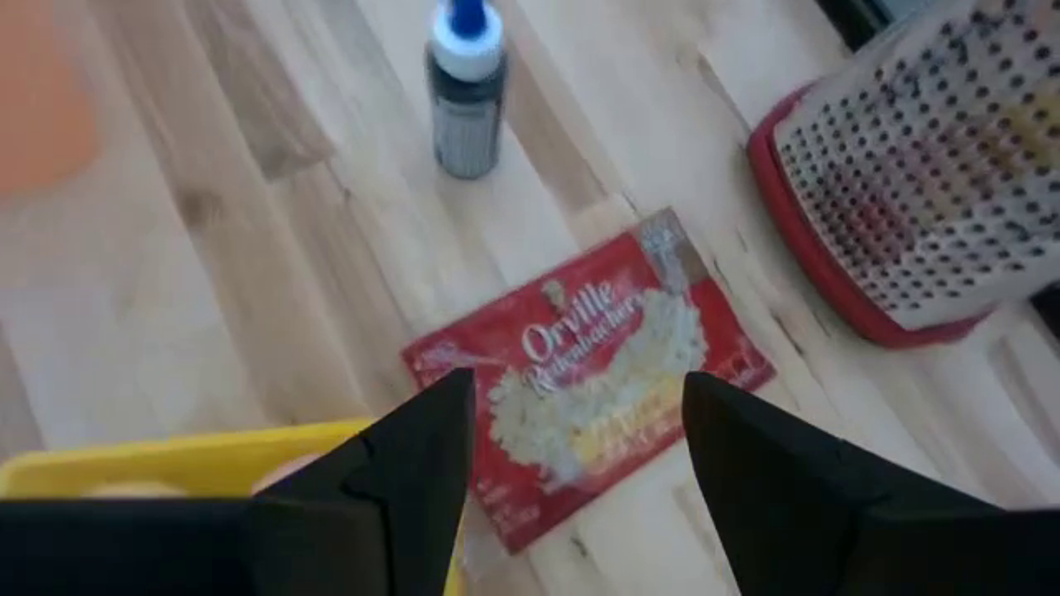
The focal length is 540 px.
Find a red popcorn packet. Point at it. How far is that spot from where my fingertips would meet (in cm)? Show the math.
Where the fingertips would meet: pixel (582, 391), depth ≈ 10.9 cm
Red popcorn packet: pixel (583, 394), depth ≈ 26.0 cm
Forward = object depth − fingertip depth = 26.0 − 10.9 = 15.1 cm
Right of the fingertips ≈ 1.5 cm
Down from the fingertips ≈ 2.8 cm
Distance = √(forward² + right² + down²) = √(15.1² + 1.5² + 2.8²) = 15.4 cm
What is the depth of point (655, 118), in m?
0.316
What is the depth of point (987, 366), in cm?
30.2
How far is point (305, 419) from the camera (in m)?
0.254
